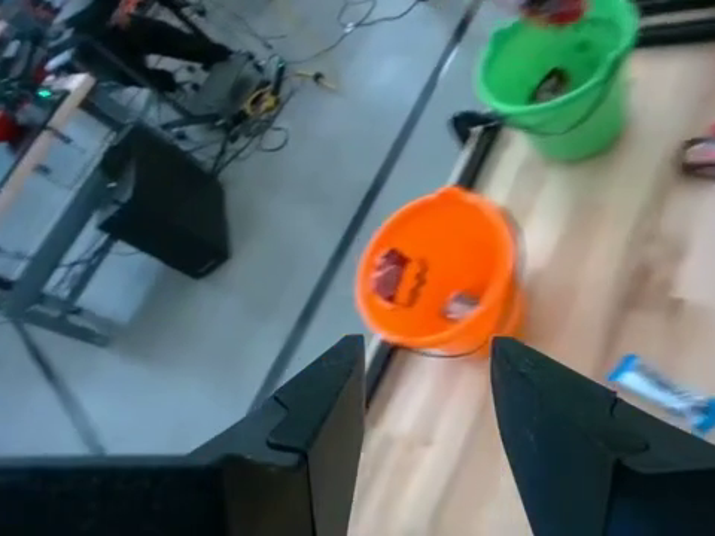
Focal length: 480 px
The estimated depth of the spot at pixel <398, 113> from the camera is 2.23 m.
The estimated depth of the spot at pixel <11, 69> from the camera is 2.57 m.
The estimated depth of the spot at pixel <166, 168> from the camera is 2.45 m.
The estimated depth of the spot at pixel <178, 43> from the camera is 3.21 m.
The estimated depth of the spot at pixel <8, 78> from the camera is 2.55 m.
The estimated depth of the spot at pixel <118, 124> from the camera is 2.81 m.
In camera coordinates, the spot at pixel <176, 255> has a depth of 2.39 m.
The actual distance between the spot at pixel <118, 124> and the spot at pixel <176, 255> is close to 0.99 m.
